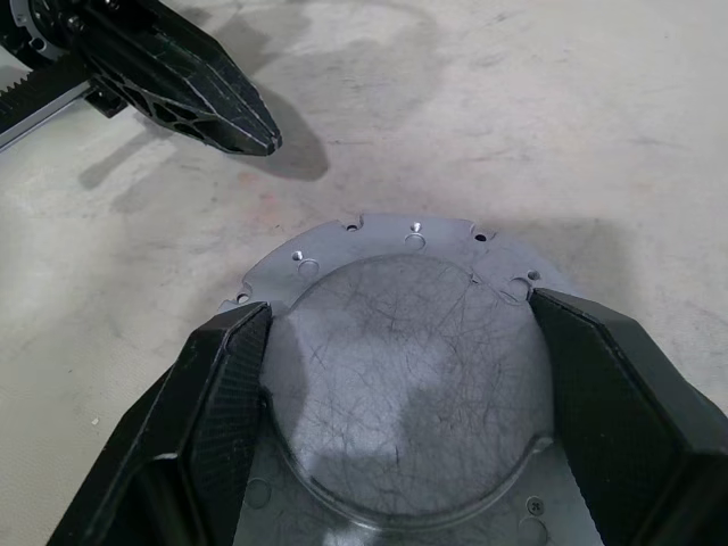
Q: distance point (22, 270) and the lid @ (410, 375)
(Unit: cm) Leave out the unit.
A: 15.3
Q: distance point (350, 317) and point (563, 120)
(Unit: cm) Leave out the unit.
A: 13.5
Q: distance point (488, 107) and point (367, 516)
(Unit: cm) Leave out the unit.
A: 16.6
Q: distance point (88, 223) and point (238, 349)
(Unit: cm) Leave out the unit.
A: 13.0
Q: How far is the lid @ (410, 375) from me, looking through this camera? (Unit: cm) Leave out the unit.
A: 9.2
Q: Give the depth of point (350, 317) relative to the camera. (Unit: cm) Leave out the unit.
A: 10.1
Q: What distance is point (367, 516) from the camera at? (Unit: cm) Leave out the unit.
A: 7.9
